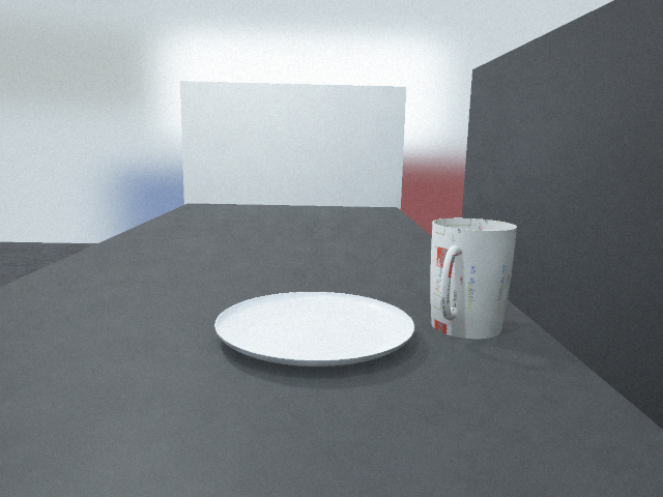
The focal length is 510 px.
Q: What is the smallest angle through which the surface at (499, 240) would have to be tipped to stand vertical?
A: 0°
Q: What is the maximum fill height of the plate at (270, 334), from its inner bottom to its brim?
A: 0.7 in
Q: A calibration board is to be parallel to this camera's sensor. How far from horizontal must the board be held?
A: 78°
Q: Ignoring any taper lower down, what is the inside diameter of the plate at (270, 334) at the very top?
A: 8.5 in
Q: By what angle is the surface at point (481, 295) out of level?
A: 87°
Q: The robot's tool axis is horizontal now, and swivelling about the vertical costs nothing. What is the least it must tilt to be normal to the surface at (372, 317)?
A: 73°
